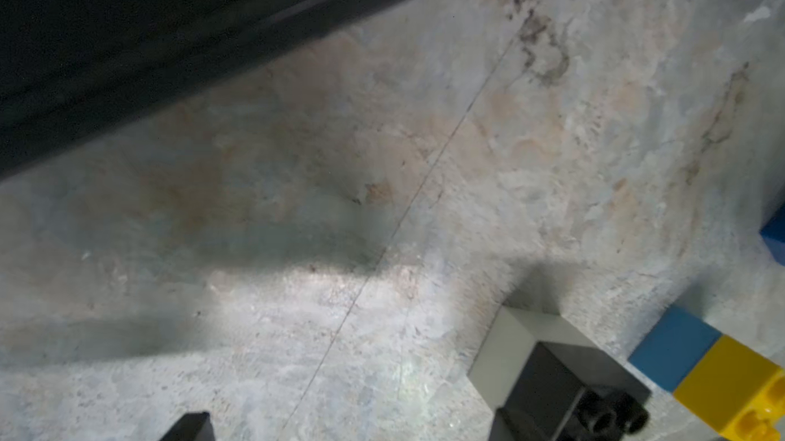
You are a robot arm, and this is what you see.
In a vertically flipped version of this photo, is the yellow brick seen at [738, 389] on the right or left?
Right
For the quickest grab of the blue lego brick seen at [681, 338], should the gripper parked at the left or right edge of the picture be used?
Right
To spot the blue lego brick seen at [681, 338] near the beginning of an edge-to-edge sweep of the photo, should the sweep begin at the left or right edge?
Right
